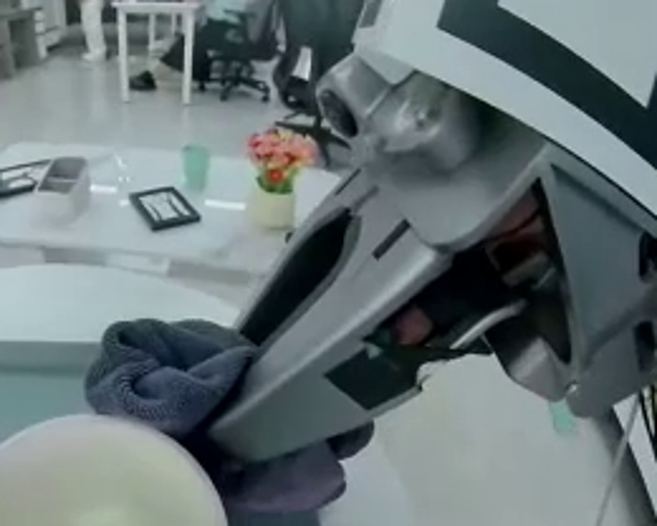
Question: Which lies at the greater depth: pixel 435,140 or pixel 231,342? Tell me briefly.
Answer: Pixel 231,342 is the farther one.

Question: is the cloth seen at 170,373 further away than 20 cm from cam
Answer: no

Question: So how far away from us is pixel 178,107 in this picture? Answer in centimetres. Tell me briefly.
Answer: Roughly 273.1 cm from the viewpoint.

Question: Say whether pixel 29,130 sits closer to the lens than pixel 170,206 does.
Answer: no

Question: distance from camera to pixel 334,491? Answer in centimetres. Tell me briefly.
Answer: Somewhere near 14.8 cm.

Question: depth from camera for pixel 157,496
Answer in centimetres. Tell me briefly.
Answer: Maybe 9.2 cm.

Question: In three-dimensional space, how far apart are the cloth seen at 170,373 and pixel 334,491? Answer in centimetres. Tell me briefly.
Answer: Looks like 9.7 cm.

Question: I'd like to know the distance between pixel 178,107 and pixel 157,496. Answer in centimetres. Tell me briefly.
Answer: ~310.9 cm

